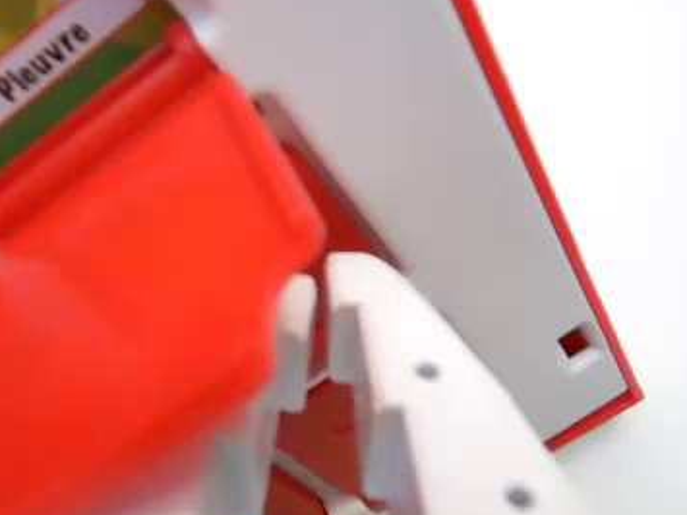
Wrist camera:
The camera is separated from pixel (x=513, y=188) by 77 mm.
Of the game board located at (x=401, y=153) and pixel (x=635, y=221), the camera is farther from pixel (x=635, y=221).
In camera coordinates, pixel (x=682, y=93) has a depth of 124 mm.
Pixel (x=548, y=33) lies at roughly 127 mm from the camera.
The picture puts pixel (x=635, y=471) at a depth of 124 mm.
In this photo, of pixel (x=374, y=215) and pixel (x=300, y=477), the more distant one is pixel (x=300, y=477).
